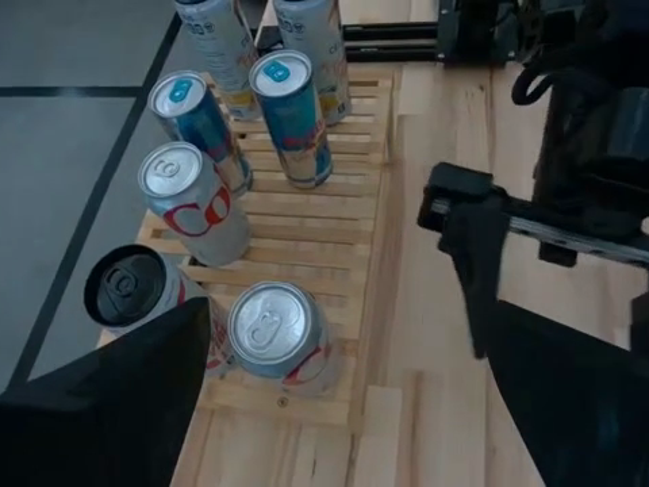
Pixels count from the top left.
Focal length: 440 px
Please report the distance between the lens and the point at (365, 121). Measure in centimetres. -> 49.2
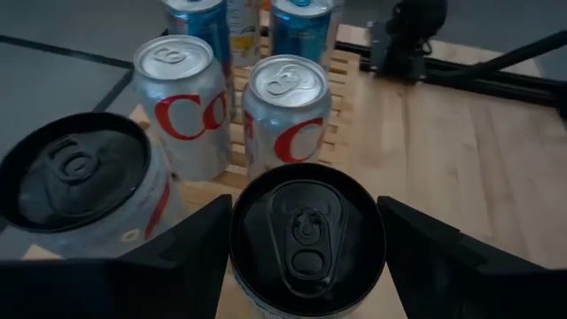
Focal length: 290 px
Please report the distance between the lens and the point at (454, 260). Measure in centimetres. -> 6.5
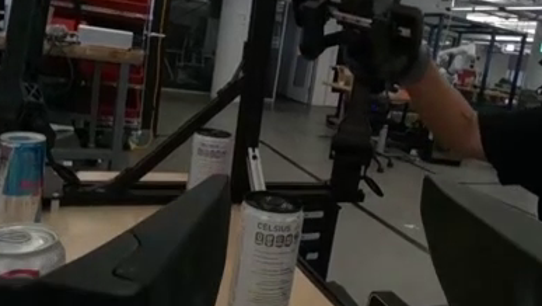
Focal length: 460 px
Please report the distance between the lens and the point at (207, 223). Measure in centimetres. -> 8.5
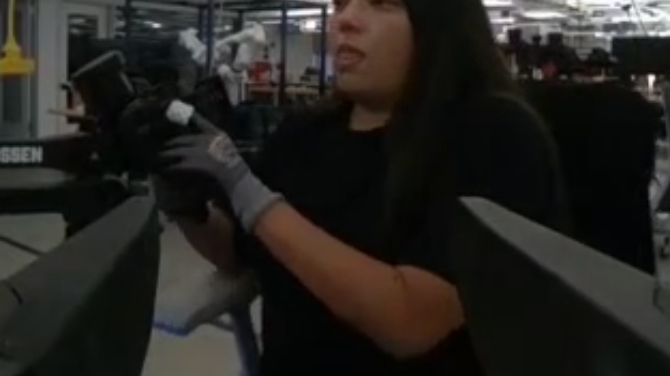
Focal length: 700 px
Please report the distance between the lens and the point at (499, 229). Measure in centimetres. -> 9.6
